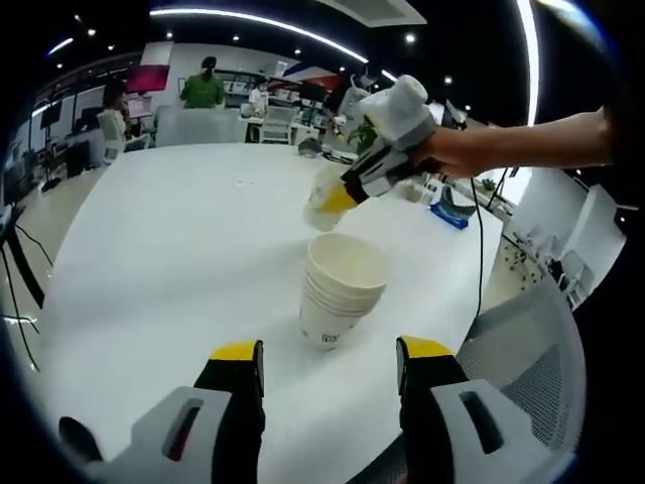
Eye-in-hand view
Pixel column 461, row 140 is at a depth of 19 centimetres.
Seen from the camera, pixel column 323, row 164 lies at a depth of 95 centimetres.
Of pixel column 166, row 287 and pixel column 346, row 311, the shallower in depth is pixel column 346, row 311.
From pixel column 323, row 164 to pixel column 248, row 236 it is 70 centimetres.
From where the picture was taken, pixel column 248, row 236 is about 36 centimetres away.
